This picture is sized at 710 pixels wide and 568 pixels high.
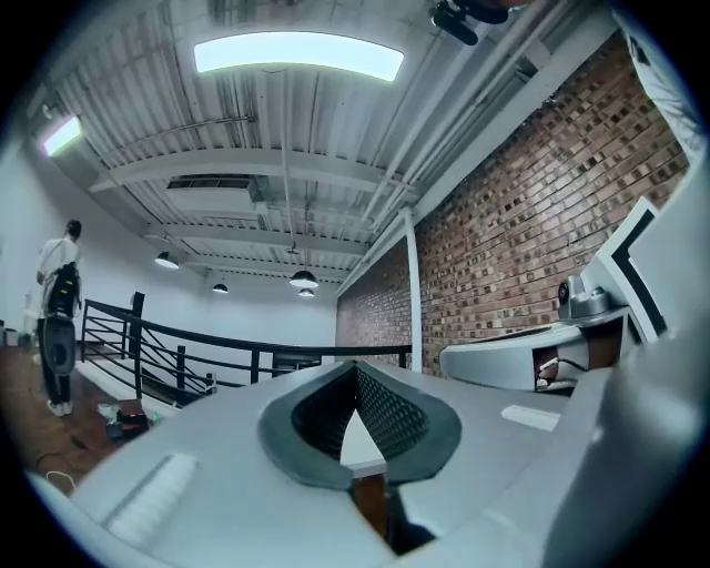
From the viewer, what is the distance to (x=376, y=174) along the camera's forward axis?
1.78 meters

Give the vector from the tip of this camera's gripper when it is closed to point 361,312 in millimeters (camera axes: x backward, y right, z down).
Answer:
(-3718, 86, 668)

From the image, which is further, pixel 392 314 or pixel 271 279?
pixel 271 279

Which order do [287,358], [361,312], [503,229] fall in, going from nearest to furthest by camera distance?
[503,229]
[361,312]
[287,358]

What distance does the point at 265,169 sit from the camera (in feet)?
4.83

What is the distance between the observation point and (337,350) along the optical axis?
1482 mm

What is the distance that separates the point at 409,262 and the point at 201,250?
5870 mm

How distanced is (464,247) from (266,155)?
218.5cm

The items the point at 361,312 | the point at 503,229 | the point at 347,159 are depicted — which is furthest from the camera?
the point at 361,312

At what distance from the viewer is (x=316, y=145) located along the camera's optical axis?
156.1cm

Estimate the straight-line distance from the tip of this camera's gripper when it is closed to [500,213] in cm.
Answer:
138.0

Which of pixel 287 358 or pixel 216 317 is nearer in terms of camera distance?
pixel 216 317

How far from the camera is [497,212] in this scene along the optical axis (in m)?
0.94

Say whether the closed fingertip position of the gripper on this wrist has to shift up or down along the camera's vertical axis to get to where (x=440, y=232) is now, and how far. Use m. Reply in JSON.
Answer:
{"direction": "up", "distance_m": 0.541}

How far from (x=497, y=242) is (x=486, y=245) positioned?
0.09m

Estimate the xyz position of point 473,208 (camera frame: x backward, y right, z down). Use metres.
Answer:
(-1.154, 0.952, -0.602)

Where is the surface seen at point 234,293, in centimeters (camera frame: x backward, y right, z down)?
(-551.8, -462.0, 46.6)

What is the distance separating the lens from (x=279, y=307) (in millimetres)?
5925

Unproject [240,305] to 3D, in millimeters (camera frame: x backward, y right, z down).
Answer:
(-5476, -4340, 913)

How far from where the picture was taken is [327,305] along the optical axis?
6.56 m

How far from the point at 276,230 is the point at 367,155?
7.880 ft

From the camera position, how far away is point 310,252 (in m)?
4.42

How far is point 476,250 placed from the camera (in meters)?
1.12

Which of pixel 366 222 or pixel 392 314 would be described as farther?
pixel 366 222

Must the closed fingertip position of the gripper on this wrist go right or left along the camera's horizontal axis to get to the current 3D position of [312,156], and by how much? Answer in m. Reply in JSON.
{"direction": "left", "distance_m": 0.512}

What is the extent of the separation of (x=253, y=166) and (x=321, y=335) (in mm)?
5777

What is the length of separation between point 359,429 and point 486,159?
192.1 centimetres
